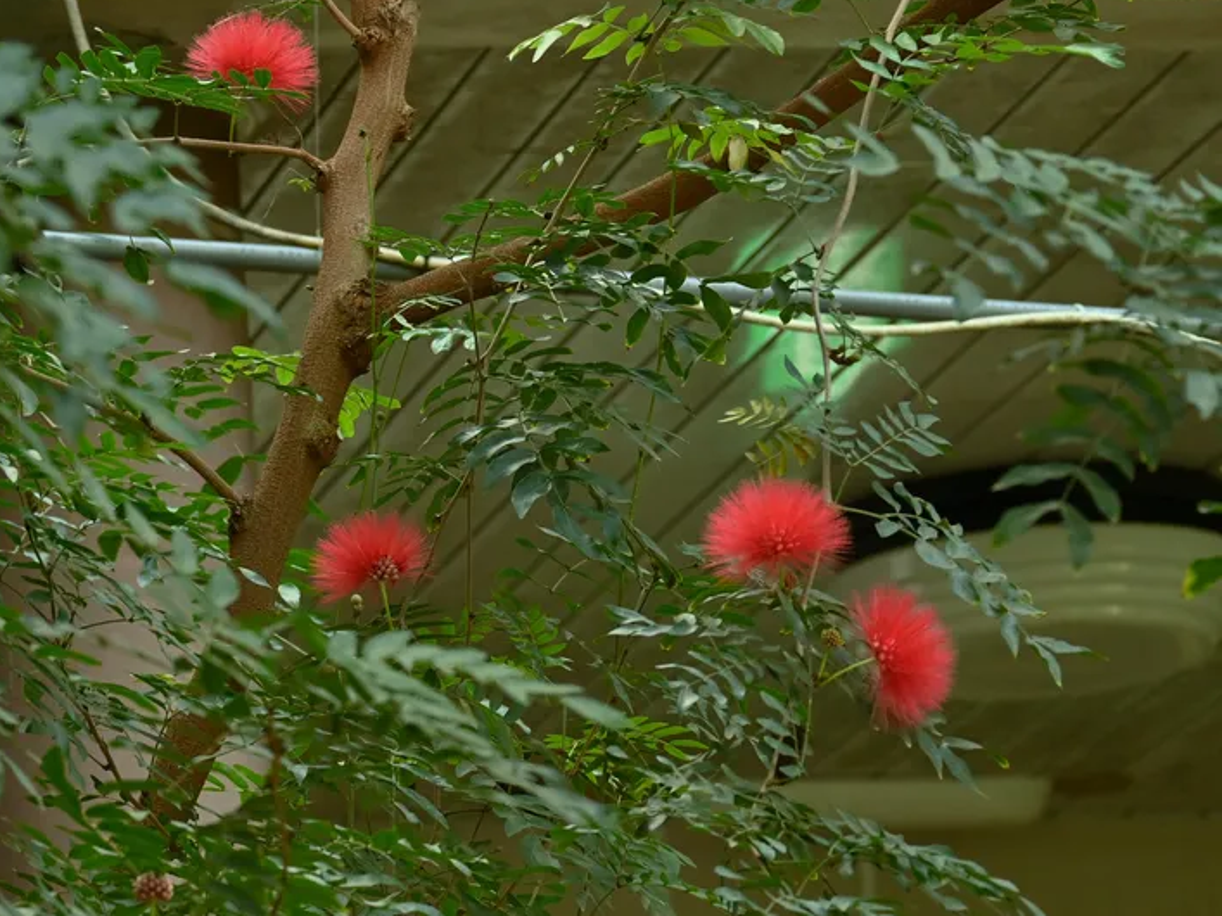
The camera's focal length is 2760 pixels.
* **length estimate for the red powder puff flower at 773,529 (m):** 0.07
* **range to the red powder puff flower at 773,529 (m):** 1.26
* **estimated depth of the metal pipe (m):** 1.66
